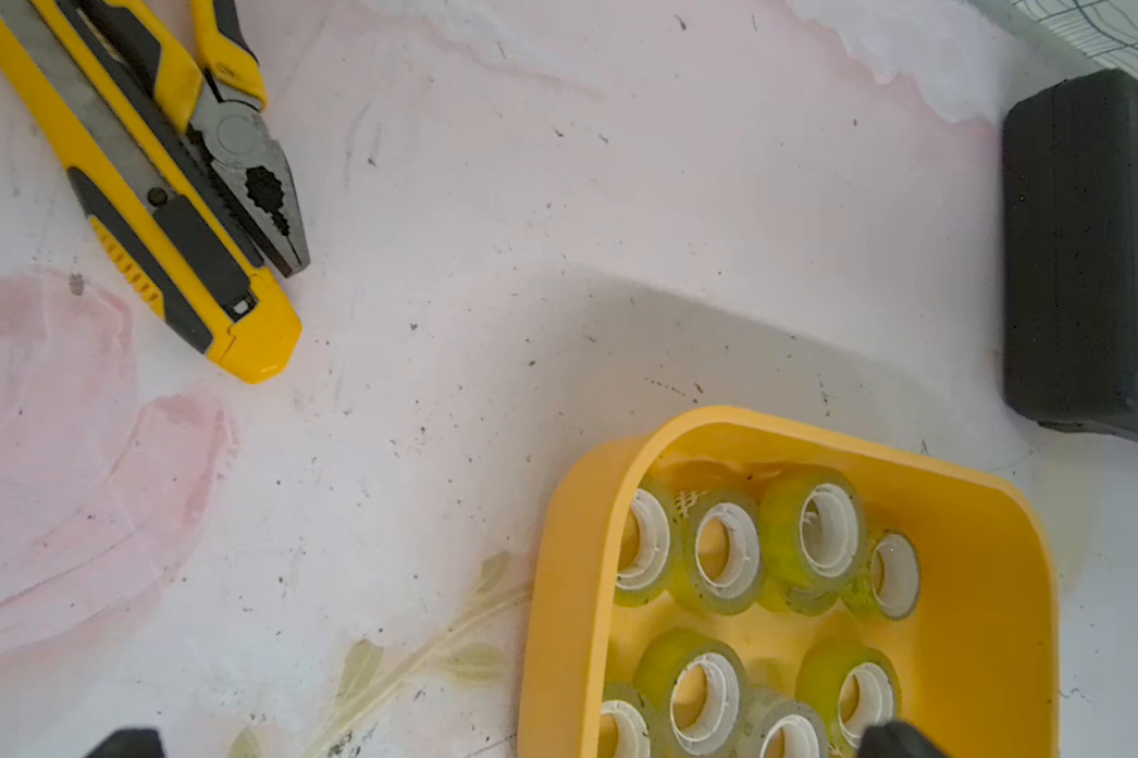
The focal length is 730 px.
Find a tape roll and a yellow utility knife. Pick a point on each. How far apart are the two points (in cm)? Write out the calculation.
Tape roll: pixel (688, 676), depth ≈ 30.9 cm
Yellow utility knife: pixel (187, 259), depth ≈ 22.0 cm
Gap across the image ≈ 23.0 cm
Depth gap = 30.9 - 22.0 = 8.9 cm
Total distance = √(gap across the image² + depth gap²) = √(23.0² + 8.9²) = 24.7 cm
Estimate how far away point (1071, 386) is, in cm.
40.3
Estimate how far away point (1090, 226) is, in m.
0.408
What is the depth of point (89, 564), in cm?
21.7
